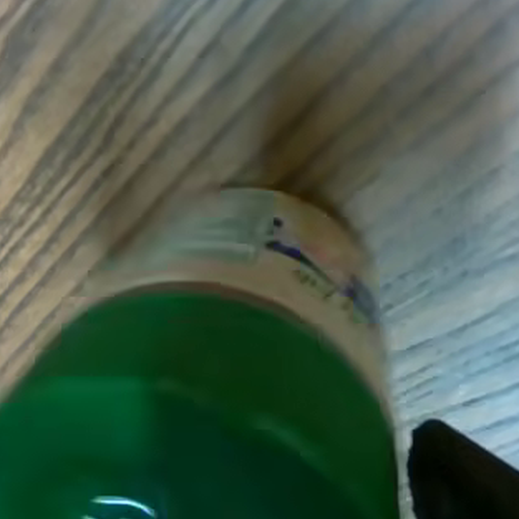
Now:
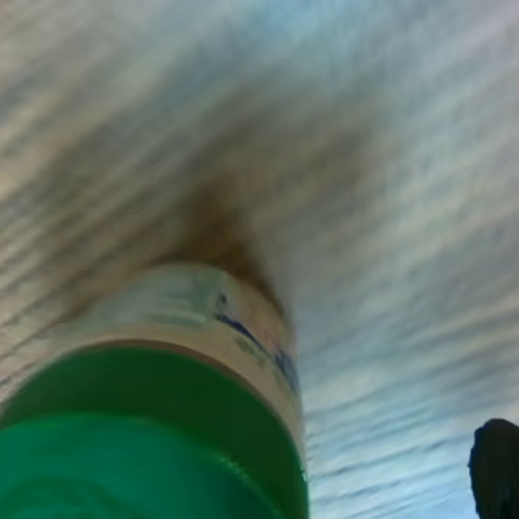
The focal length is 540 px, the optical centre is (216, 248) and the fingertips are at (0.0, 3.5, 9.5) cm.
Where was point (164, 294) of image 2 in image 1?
[206, 225]
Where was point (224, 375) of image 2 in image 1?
[276, 316]
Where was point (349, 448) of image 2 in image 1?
[473, 377]
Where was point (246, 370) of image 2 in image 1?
[305, 307]
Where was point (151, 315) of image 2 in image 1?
[187, 251]
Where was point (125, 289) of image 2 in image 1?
[163, 226]
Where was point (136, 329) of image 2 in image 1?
[170, 269]
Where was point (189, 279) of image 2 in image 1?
[236, 205]
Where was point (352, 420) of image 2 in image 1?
[474, 343]
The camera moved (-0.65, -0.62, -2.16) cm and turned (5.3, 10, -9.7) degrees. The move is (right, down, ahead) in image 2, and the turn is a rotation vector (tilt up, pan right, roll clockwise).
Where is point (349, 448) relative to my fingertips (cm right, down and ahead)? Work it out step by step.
Match in image 1: (473, 377)
Lens distortion: small
Without the rotation = (473, 377) rotated by (-5.3, -10, 9.7) degrees = (343, 454)
Disparity in x = 343 - 349 = -6 px, too small to triangulate
Depth by eye ≈ 17.2 cm
Right of the camera = (x - centre x) * depth / focal length = (349 - 216) * 17.2 / 540 = 4.2 cm
Down from the camera = (y - centre y) * depth / focal length = (448 - 248) * 17.2 / 540 = 6.4 cm
Offset = (right, down, depth) - fingertips = (4.2, 6.4, 17.2) - (0.0, 3.5, 9.5) = (4.2, 2.9, 7.7) cm
If I closed now, would that point be between the fingertips? no
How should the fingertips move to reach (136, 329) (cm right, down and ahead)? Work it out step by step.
Match in image 1: (170, 269)
Lens distortion: small
Without the rotation = (170, 269) rotated by (-5.3, -10, 9.7) degrees = (65, 304)
Disparity in x = 65 - 136 = -71 px
Pixels from centre = 65 - 216 = -151 px
Depth = (focal length * move right - pixels from centre * move ahead) / disparity = (540 * (-0.65) - (-151) * (-2.16)) / (-71) = (-351 - 326.16) / (-71) = -677.16 / (-71) = 9.5 cm
Right of the camera = (x - centre x) * depth / focal length = (136 - 216) * 9.5 / 540 = -1.4 cm
Down from the camera = (y - centre y) * depth / focal length = (329 - 248) * 9.5 / 540 = 1.4 cm
Offset = (right, down, depth) - fingertips = (-1.4, 1.4, 9.5) - (0.0, 3.5, 9.5) = (-1.4, -2.1, 0.0) cm
If I closed now, would that point be between the fingertips? no
